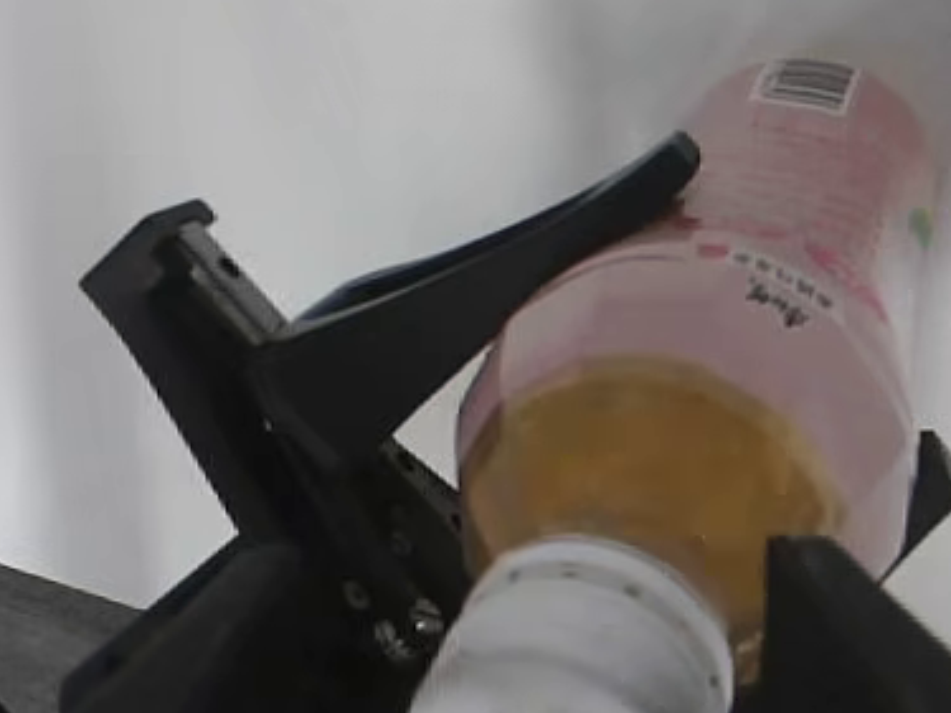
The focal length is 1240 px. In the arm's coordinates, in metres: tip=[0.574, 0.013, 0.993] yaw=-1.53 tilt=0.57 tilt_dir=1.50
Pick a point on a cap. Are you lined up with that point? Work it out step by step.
Cap: pixel (574, 699)
Where the gripper would land: (536, 629)
Gap right in the picture ≈ 0.007 m
Gap up in the picture ≈ -0.002 m
Picture right, in the arm's axes = (cos(yaw), sin(yaw)) = (cos(-1.53), sin(-1.53)) = (0.041, -0.999)
Picture up, in the arm's axes = (-sin(yaw), cos(yaw)) = (0.999, 0.041)
Move = gap right × picture right + gap up × picture up = 0.007 × (0.041, -0.999) + (-0.002) × (0.999, 0.041) = (-0.002, -0.007) m
New position = tip + move = (0.574, 0.013) + (-0.002, -0.007) = (0.572, 0.006) m
Distance to move = √((-0.002)² + (-0.007)²) = 0.007 m
Lined up (within 0.02 m)? 0.007 < 0.02, so yes
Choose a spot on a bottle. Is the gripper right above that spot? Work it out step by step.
Bottle: pixel (691, 402)
Where the gripper would land: (536, 629)
Gap right in the picture ≈ -0.002 m
Gap up in the picture ≈ 0.009 m
Picture right, in the arm's axes = (cos(yaw), sin(yaw)) = (cos(-1.53), sin(-1.53)) = (0.041, -0.999)
Picture up, in the arm's axes = (-sin(yaw), cos(yaw)) = (0.999, 0.041)
Move = gap right × picture right + gap up × picture up = -0.002 × (0.041, -0.999) + 0.009 × (0.999, 0.041) = (0.009, 0.002) m
New position = tip + move = (0.574, 0.013) + (0.009, 0.002) = (0.583, 0.015) m
Distance to move = √(0.009² + 0.002²) = 0.009 m
Lined up (within 0.02 m)? 0.009 < 0.02, so yes
